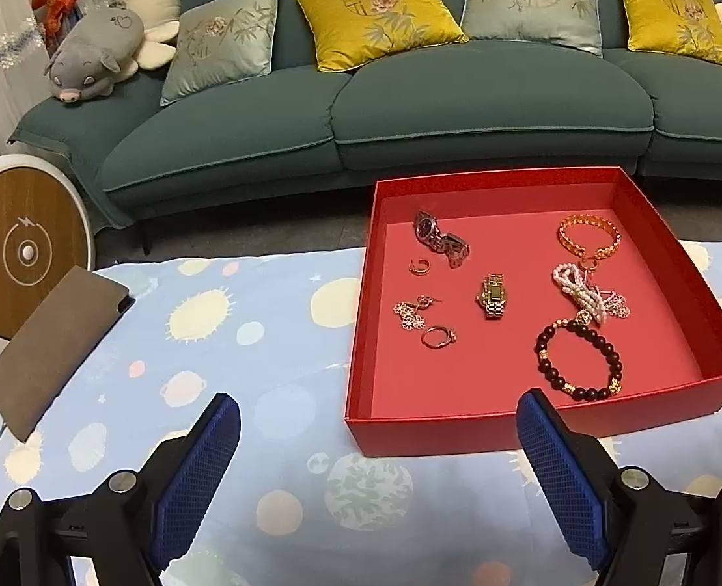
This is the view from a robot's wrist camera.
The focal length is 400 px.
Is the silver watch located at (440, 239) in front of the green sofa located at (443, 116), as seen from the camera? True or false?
True
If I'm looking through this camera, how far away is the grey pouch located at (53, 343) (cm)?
33.7 centimetres
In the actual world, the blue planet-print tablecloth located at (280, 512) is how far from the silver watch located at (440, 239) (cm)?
24.5 centimetres
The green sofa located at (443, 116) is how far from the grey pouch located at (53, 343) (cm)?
73.9 centimetres
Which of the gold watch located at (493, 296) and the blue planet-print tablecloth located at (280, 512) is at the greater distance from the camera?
The gold watch
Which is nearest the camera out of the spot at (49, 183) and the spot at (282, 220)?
The spot at (49, 183)
